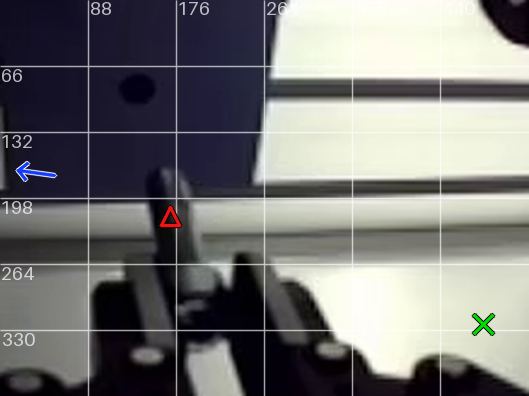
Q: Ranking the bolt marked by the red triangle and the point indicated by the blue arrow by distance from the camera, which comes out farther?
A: the point indicated by the blue arrow
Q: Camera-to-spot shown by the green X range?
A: 0.45 meters
